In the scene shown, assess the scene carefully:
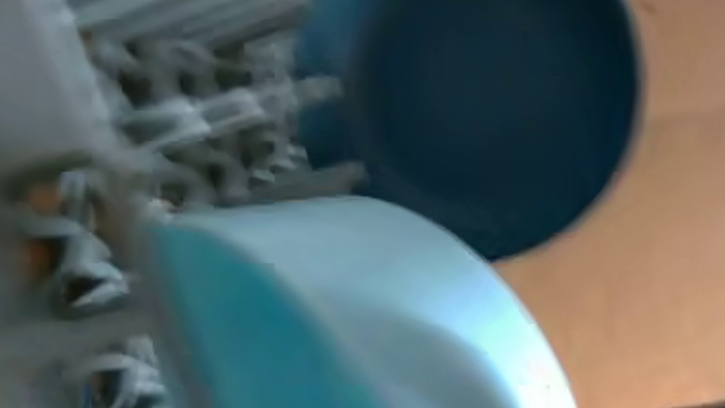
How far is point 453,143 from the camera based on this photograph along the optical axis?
367 millimetres

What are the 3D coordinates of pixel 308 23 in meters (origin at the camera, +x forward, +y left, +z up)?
(0.353, 0.031, 0.101)

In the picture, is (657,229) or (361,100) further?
(657,229)

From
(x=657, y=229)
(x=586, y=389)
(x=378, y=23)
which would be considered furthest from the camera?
(x=586, y=389)

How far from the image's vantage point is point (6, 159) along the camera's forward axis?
0.125m

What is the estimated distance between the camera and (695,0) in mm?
645

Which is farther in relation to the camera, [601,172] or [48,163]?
[601,172]

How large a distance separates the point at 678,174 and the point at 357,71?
18.56 inches

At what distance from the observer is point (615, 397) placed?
754 millimetres

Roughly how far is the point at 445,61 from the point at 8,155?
267 mm

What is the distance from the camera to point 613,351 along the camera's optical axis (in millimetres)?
741

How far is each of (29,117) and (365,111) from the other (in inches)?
10.39

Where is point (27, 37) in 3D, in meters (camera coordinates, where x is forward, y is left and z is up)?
(0.118, 0.064, 0.032)

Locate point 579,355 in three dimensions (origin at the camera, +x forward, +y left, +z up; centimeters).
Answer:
(74.7, -26.1, -18.4)

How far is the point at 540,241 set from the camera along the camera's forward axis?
34.1 cm

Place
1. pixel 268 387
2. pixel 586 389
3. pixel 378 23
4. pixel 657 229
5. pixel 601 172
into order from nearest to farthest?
pixel 268 387
pixel 601 172
pixel 378 23
pixel 657 229
pixel 586 389

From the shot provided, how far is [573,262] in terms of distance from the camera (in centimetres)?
72.3

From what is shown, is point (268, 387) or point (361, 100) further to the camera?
point (361, 100)

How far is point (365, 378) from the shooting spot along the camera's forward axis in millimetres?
114

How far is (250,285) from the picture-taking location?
11.9 centimetres

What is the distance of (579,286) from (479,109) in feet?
1.453

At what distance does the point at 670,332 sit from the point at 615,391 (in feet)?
0.321

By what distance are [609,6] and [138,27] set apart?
223 millimetres
